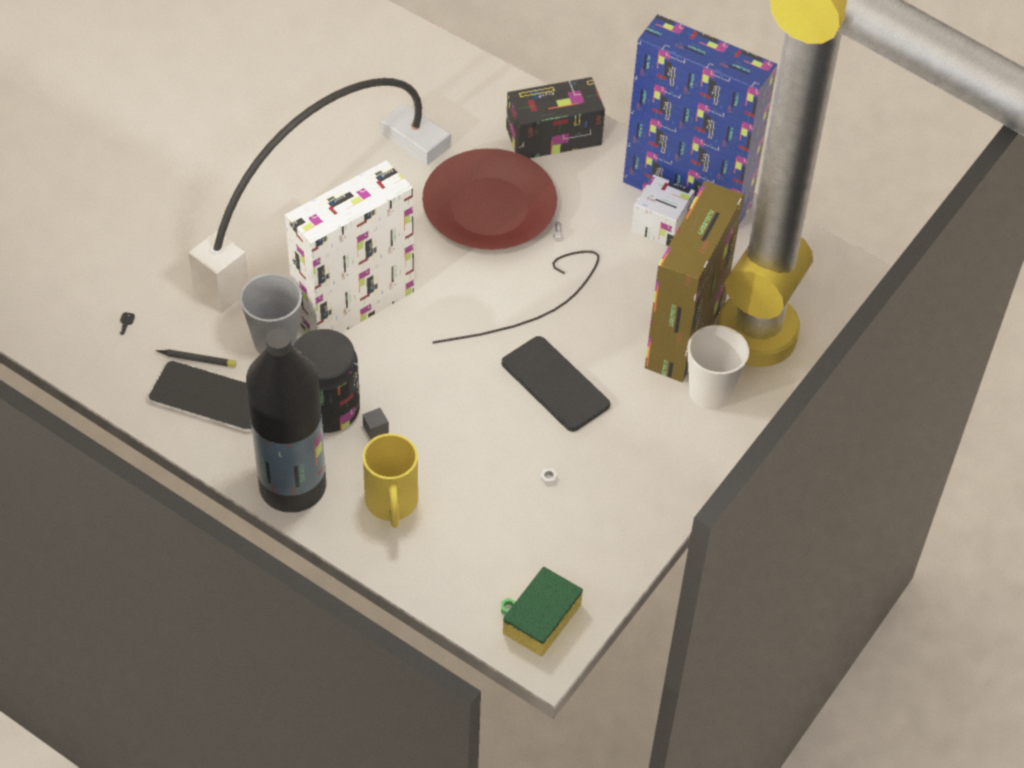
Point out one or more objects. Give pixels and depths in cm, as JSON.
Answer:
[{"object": "box", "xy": [555, 118], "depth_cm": 303.9}]

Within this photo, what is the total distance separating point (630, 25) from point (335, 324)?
1622 mm

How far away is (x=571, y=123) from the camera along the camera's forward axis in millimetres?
3057

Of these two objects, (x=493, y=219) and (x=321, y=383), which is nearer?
(x=321, y=383)

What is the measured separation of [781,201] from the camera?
2.64 meters

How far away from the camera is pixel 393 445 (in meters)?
2.69

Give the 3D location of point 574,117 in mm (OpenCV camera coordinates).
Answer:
(91, -386, 3048)

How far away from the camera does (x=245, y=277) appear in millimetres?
2898

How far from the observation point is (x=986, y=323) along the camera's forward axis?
2.84 meters

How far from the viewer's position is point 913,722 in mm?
3347

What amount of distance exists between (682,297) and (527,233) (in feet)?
1.15

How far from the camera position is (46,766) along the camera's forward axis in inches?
128.27

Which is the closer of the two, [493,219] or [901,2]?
[901,2]

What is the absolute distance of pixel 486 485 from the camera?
2.75 metres

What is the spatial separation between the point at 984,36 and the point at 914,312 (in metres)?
2.07

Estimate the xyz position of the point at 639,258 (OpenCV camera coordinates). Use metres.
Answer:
(0.181, -0.178, 2.986)

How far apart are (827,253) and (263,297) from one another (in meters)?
0.81
